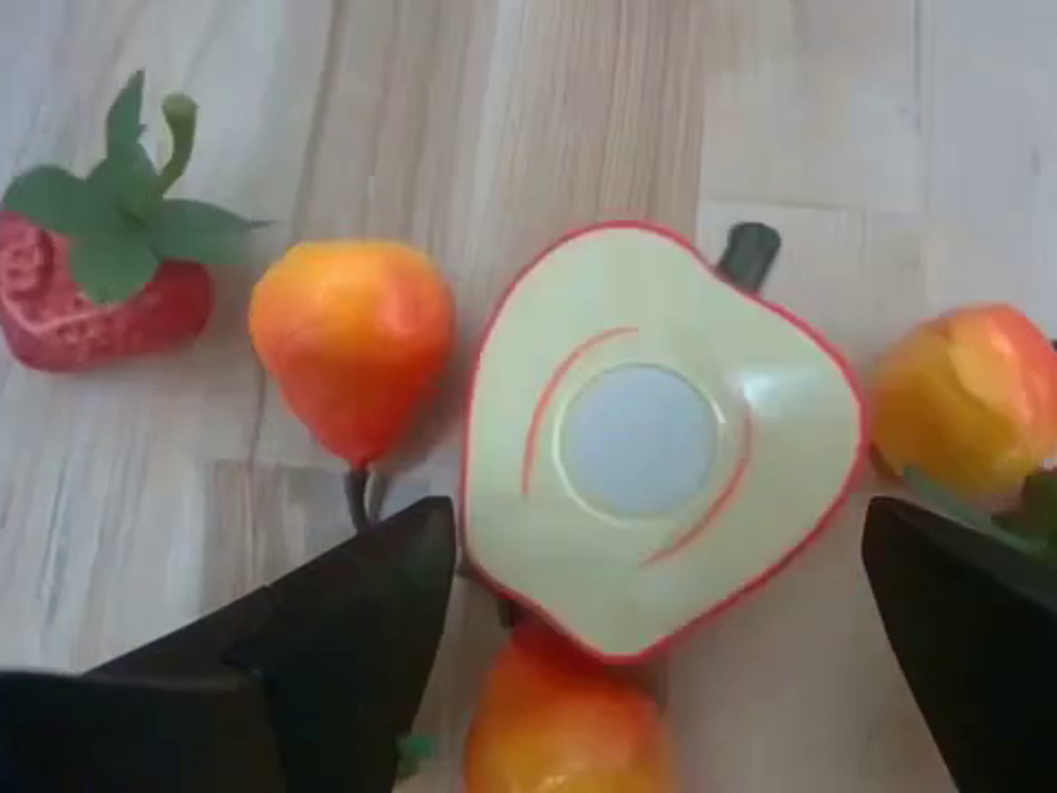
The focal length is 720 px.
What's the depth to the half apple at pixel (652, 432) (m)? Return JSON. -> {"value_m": 0.098}
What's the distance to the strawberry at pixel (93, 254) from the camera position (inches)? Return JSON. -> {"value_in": 4.5}
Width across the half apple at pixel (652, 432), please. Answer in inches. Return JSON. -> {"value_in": 2.1}
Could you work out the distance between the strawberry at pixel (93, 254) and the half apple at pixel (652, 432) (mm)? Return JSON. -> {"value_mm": 95}
